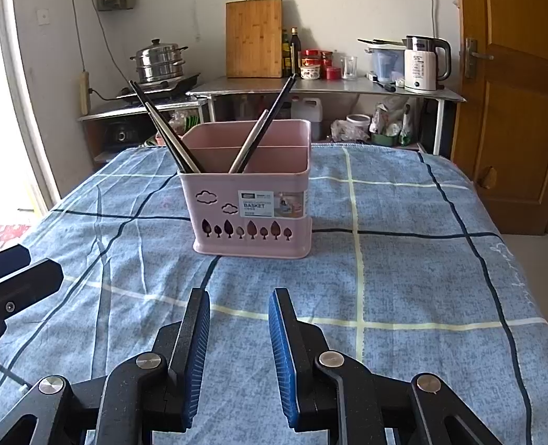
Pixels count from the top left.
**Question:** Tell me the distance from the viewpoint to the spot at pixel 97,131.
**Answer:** Looks like 154.1 centimetres.

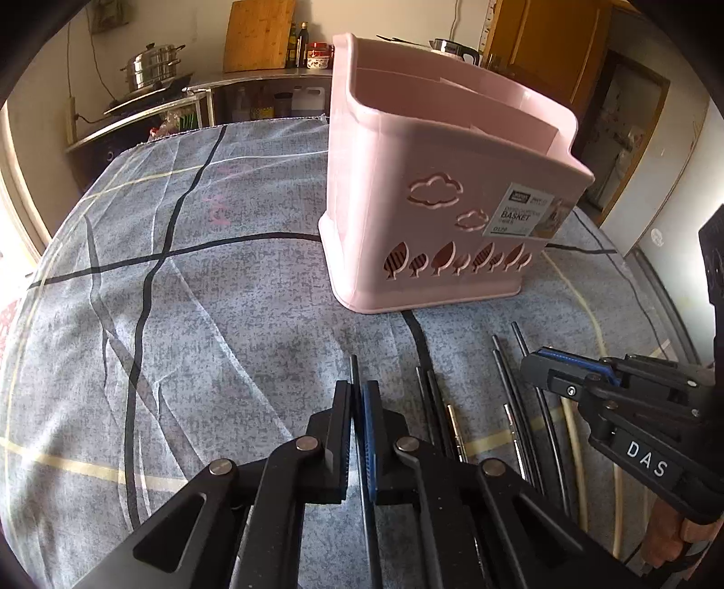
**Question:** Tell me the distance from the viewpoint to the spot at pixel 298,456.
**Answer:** Looks like 7.2 centimetres.

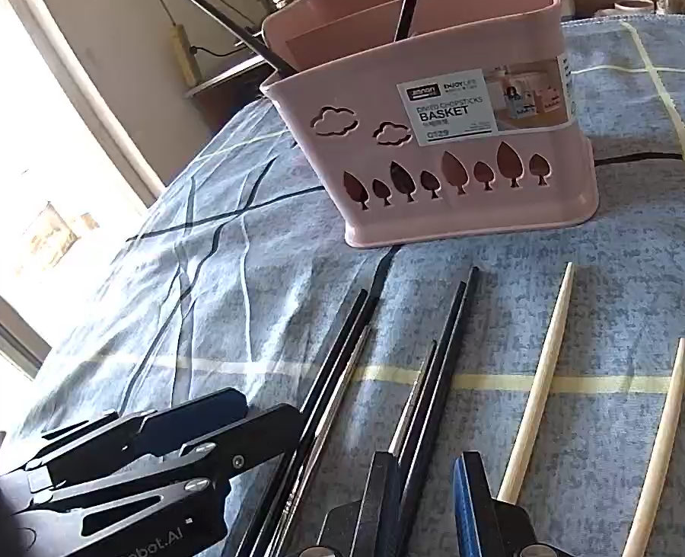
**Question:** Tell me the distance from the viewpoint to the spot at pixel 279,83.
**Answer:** Looks like 21.7 centimetres.

